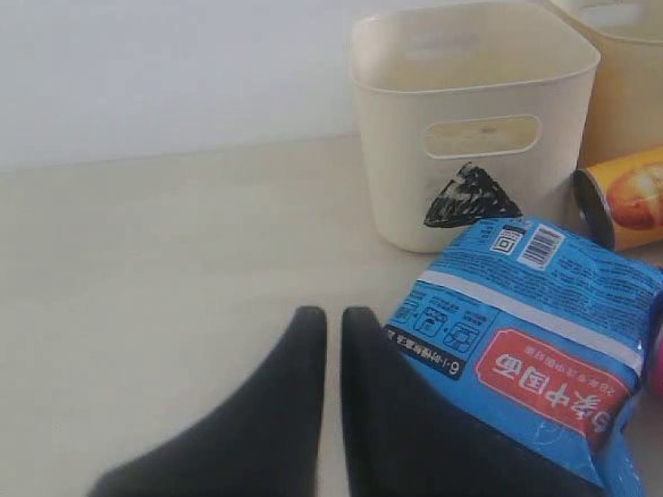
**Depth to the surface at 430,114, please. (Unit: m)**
about 0.360 m

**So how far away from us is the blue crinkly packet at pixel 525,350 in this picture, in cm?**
about 27.6 cm

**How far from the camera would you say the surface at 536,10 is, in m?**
about 0.508 m

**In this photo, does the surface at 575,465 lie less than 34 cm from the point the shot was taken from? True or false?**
true

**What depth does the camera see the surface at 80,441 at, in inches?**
about 13.6 in

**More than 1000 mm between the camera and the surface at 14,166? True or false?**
false

